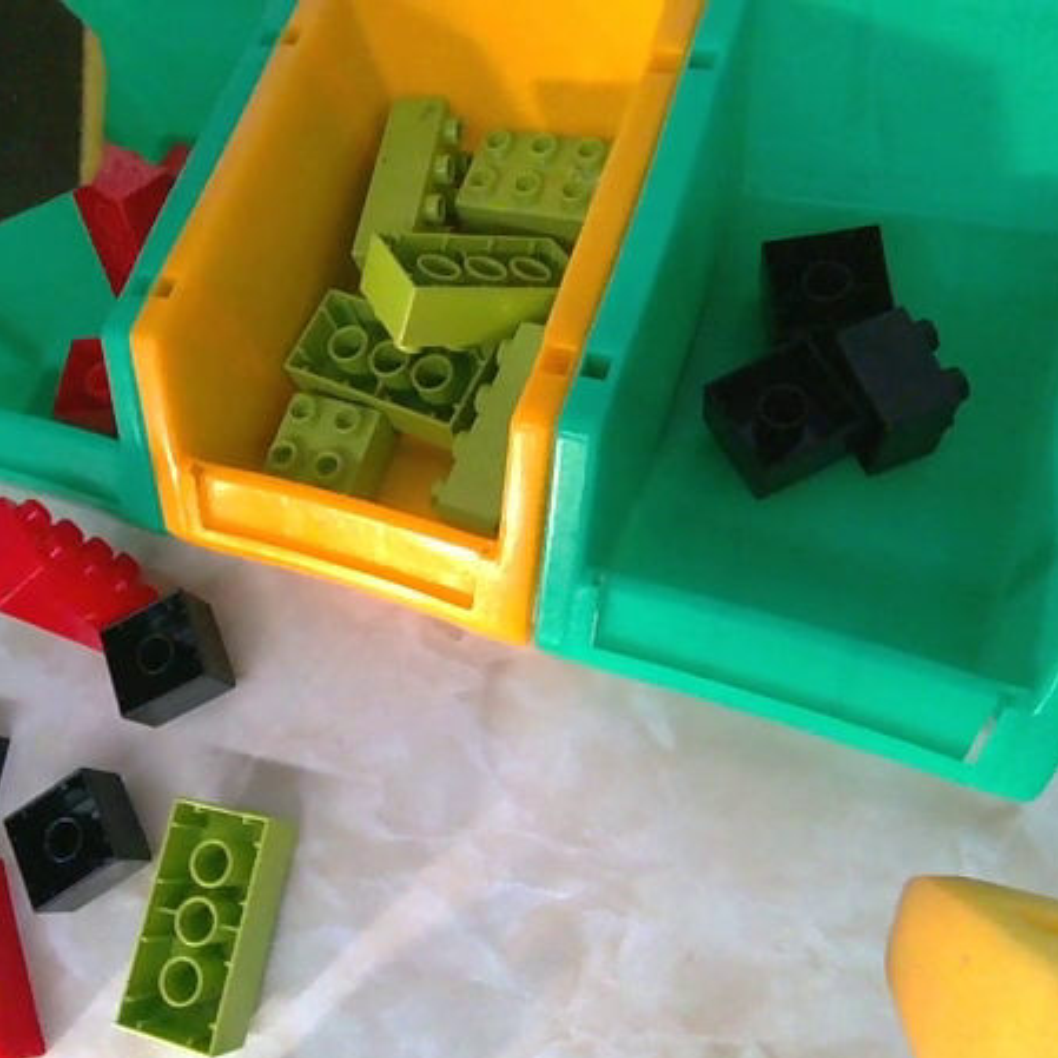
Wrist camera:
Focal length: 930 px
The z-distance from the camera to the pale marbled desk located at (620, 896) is 25.0 centimetres.
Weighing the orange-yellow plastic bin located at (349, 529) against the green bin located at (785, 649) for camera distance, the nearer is the green bin.
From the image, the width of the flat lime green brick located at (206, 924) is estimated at 3.7 centimetres.
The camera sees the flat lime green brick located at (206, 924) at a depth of 26.6 centimetres.
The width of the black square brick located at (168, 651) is 3.6 centimetres.
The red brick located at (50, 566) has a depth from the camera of 26.3 centimetres.
